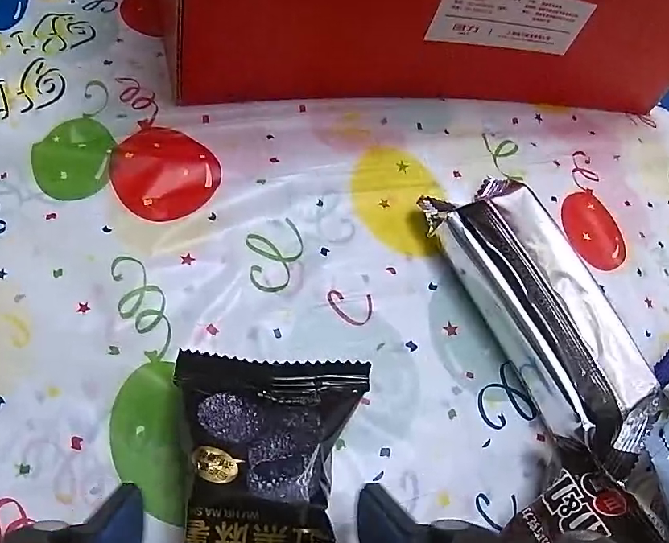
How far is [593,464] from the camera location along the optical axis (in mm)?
176

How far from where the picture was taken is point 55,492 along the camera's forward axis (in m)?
0.154

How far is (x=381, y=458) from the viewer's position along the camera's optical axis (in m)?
0.185

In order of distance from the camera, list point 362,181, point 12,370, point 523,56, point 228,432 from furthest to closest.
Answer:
point 523,56 → point 362,181 → point 12,370 → point 228,432

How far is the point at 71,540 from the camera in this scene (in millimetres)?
95

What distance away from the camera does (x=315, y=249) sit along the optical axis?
0.219 meters

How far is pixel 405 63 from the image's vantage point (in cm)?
25.3

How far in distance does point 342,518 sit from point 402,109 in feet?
0.592

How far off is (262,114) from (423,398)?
0.438 feet

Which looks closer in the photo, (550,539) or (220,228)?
(550,539)

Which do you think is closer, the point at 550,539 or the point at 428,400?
the point at 550,539

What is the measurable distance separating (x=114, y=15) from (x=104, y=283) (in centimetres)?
15.6

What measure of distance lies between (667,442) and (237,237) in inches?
6.67

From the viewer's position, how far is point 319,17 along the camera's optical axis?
21.9 centimetres

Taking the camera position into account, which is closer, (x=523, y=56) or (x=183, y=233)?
(x=183, y=233)

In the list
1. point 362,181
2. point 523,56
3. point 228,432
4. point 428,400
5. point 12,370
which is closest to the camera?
point 228,432

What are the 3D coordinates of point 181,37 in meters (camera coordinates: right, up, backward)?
(-0.055, 0.090, -0.211)

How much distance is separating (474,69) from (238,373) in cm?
18.9

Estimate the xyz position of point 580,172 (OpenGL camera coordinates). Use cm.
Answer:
(12.4, 5.2, -28.2)

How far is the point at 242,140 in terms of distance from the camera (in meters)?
0.238

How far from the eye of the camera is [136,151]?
0.735 ft

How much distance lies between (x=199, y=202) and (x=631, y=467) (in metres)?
0.183

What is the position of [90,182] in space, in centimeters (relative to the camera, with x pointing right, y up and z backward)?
(-9.0, 3.6, -21.3)
